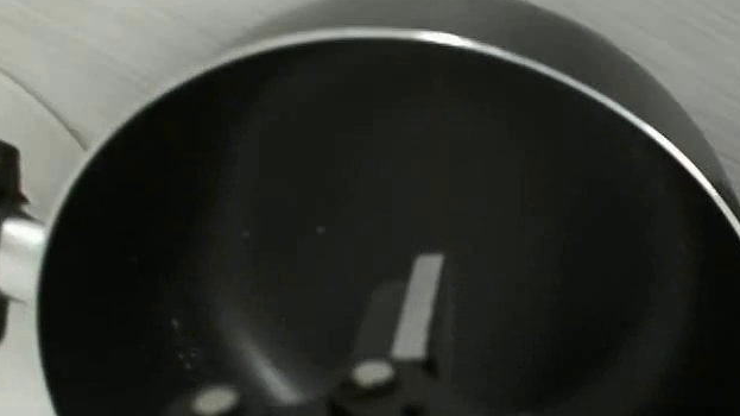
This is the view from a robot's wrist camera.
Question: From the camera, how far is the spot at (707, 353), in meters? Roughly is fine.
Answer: around 0.33 m

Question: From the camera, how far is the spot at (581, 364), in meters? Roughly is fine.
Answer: around 0.38 m

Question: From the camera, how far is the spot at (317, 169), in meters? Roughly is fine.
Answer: around 0.37 m

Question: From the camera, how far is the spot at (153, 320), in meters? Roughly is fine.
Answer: around 0.38 m

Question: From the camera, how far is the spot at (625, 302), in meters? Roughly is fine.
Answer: around 0.36 m

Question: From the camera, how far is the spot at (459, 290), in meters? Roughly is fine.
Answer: around 0.38 m

